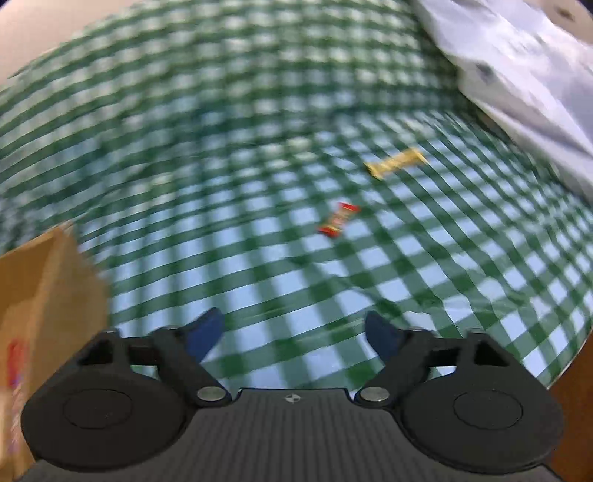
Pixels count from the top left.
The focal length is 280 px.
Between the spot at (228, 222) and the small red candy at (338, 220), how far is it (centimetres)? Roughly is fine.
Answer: Approximately 17 cm.
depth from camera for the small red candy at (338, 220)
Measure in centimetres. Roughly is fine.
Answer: The camera is 40 cm from the small red candy at (338, 220).
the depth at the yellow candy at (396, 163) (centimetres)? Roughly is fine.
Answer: Roughly 46 cm from the viewpoint.
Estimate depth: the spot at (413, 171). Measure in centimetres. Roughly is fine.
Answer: 48 cm or so.
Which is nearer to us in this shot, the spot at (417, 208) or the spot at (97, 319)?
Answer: The spot at (97, 319) is closest.
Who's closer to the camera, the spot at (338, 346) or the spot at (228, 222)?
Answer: It's the spot at (338, 346).
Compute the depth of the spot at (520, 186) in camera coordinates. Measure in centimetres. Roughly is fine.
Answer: 42 cm or so.
